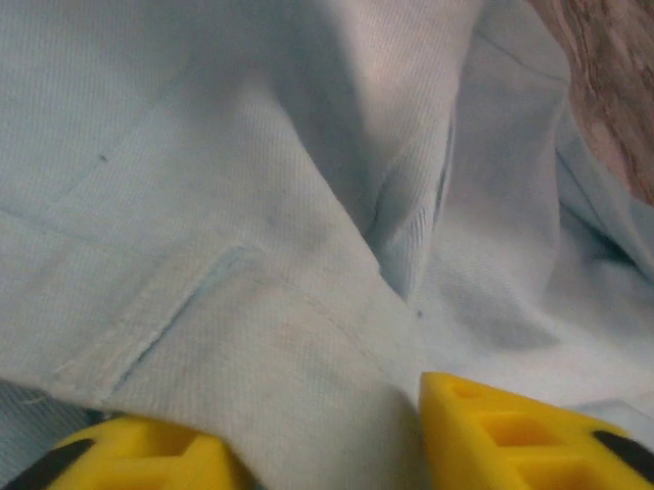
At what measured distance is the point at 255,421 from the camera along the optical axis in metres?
0.067

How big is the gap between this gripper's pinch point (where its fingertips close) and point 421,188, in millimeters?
66

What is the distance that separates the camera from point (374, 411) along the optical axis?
0.080 m

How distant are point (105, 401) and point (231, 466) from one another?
0.025 m

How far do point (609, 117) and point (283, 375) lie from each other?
0.369m

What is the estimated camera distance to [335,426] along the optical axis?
75 mm

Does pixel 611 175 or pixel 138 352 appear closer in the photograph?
pixel 138 352

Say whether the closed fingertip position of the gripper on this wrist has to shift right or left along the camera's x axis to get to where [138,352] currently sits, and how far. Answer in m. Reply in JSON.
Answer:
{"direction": "left", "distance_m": 0.037}

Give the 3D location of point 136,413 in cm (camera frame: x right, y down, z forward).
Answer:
(-3.4, 3.0, 7.0)

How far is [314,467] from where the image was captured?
70mm

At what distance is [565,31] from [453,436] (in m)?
0.354

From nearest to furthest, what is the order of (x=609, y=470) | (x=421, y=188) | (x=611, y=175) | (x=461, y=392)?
(x=609, y=470) → (x=461, y=392) → (x=421, y=188) → (x=611, y=175)

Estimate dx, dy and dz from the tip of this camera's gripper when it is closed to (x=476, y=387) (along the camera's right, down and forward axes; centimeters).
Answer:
(2.8, -0.6, -1.3)

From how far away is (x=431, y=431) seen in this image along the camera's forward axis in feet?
0.267

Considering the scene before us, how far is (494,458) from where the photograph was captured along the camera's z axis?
0.057 m

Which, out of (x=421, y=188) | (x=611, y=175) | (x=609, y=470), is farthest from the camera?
(x=611, y=175)

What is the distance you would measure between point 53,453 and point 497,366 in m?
0.159

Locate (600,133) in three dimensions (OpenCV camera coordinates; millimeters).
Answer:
(214, -90, 316)

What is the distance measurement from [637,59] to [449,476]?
1.455 feet

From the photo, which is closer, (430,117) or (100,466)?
(100,466)

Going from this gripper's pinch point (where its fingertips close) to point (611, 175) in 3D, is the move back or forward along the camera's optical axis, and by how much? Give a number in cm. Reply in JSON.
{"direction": "forward", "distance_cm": 21.1}

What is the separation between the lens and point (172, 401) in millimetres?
69

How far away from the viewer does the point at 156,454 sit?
2.78 inches

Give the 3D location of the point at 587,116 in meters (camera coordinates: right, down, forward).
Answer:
(0.199, -0.101, 0.310)

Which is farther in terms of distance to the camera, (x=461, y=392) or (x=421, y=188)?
(x=421, y=188)

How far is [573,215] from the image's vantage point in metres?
0.263
